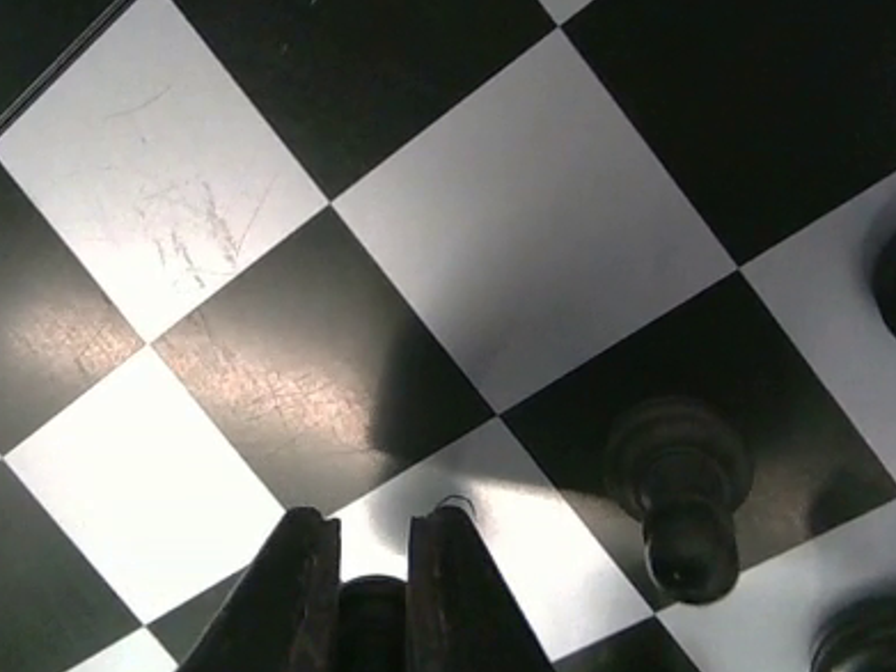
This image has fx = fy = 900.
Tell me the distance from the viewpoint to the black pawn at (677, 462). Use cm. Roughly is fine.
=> 9 centimeters
